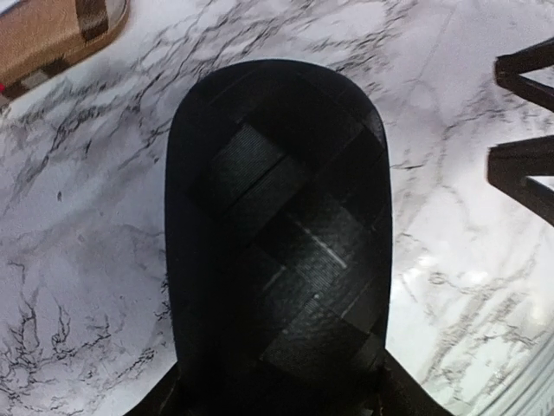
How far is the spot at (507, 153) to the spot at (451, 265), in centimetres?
9.9
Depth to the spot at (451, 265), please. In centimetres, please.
15.9
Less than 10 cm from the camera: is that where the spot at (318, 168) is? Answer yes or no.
Yes.
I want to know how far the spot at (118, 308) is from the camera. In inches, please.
5.3
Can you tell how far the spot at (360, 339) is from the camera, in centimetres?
6.9
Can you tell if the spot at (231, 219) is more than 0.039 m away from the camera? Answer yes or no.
Yes.
